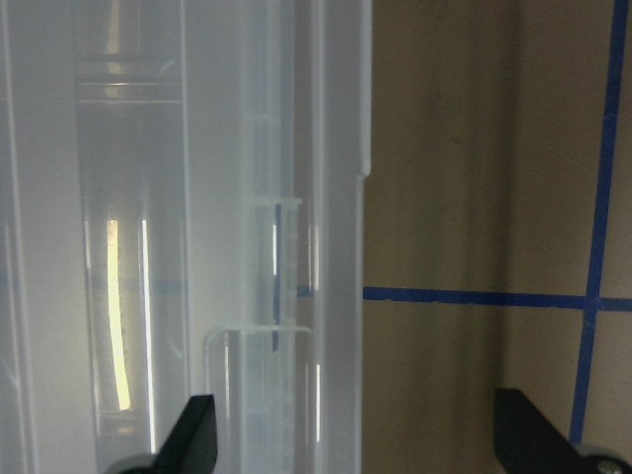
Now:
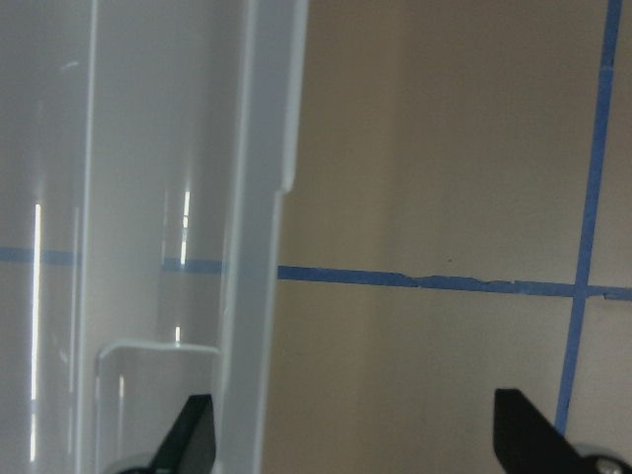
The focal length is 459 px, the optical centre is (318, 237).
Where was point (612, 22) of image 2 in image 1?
out of view
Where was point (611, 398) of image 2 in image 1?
out of view
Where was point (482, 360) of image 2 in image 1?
out of view
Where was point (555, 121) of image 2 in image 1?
out of view
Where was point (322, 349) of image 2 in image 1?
out of view
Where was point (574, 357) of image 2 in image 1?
out of view
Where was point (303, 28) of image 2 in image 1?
out of view
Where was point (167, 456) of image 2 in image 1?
on the gripper
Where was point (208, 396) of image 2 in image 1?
on the gripper
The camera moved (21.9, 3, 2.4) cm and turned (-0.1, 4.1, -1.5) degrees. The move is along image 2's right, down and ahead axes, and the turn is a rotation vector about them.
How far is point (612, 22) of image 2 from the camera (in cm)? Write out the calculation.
Match in image 1: out of view, so can't triangulate
Estimated depth: about 32.2 cm
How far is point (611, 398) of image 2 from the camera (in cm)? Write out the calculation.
Match in image 1: out of view, so can't triangulate
Estimated depth: about 35.6 cm
